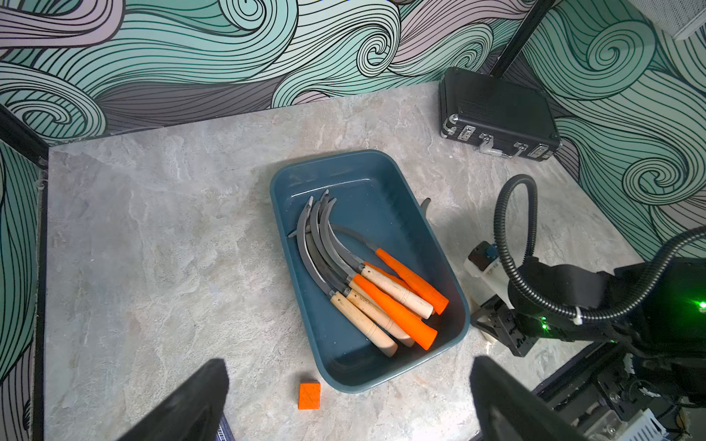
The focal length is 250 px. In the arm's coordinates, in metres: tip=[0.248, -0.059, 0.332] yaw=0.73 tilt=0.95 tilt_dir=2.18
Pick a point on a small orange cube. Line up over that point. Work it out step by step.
Small orange cube: pixel (310, 389)
Going straight down, the gripper lands at: (318, 360)
Offset right in the picture ≈ -0.009 m
Offset up in the picture ≈ -0.034 m
Picture right, in the arm's axes = (cos(yaw), sin(yaw)) = (cos(0.73), sin(0.73)) = (0.745, 0.667)
Picture up, in the arm's axes = (-sin(yaw), cos(yaw)) = (-0.667, 0.745)
Move = offset right × picture right + offset up × picture up = -0.009 × (0.745, 0.667) + (-0.034) × (-0.667, 0.745) = (0.016, -0.031) m
New position = tip + move = (0.248, -0.059) + (0.016, -0.031) = (0.264, -0.090) m
Length of the move = √(0.016² + (-0.031)²) = 0.035 m
Lined up before moving (within 0.02 m)? 0.035 ≥ 0.02, so no
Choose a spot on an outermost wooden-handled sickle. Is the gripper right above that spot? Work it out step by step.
Outermost wooden-handled sickle: pixel (359, 319)
Going straight down, the gripper lands at: (318, 360)
Offset right in the picture ≈ 0.066 m
Offset up in the picture ≈ 0.055 m
Picture right, in the arm's axes = (cos(yaw), sin(yaw)) = (cos(0.73), sin(0.73)) = (0.745, 0.667)
Picture up, in the arm's axes = (-sin(yaw), cos(yaw)) = (-0.667, 0.745)
Move = offset right × picture right + offset up × picture up = 0.066 × (0.745, 0.667) + 0.055 × (-0.667, 0.745) = (0.012, 0.085) m
New position = tip + move = (0.248, -0.059) + (0.012, 0.085) = (0.260, 0.026) m
Length of the move = √(0.012² + 0.085²) = 0.086 m
Lined up (within 0.02 m)? 0.086 ≥ 0.02, so no
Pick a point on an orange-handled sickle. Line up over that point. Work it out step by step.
Orange-handled sickle: pixel (420, 285)
Going straight down, the gripper lands at: (318, 360)
Offset right in the picture ≈ 0.171 m
Offset up in the picture ≈ 0.106 m
Picture right, in the arm's axes = (cos(yaw), sin(yaw)) = (cos(0.73), sin(0.73)) = (0.745, 0.667)
Picture up, in the arm's axes = (-sin(yaw), cos(yaw)) = (-0.667, 0.745)
Move = offset right × picture right + offset up × picture up = 0.171 × (0.745, 0.667) + 0.106 × (-0.667, 0.745) = (0.057, 0.193) m
New position = tip + move = (0.248, -0.059) + (0.057, 0.193) = (0.305, 0.134) m
Length of the move = √(0.057² + 0.193²) = 0.201 m
Lined up before moving (within 0.02 m)? 0.201 ≥ 0.02, so no
